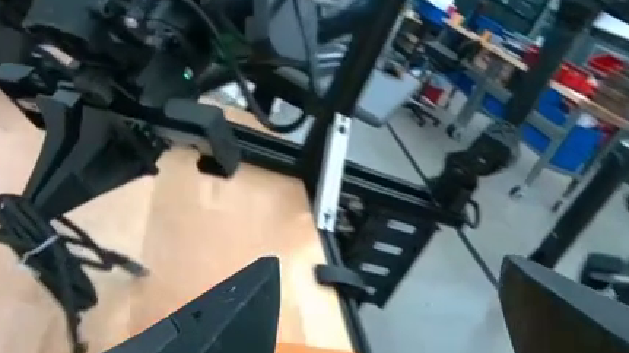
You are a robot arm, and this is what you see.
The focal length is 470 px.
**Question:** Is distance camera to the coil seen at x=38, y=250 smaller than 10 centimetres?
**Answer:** no

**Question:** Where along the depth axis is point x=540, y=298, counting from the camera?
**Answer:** 8.4 centimetres

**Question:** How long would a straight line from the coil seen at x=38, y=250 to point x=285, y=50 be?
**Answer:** 19.0 centimetres

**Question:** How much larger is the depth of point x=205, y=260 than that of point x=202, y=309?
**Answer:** 34.6 centimetres

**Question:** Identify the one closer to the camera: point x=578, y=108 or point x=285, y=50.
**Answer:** point x=285, y=50

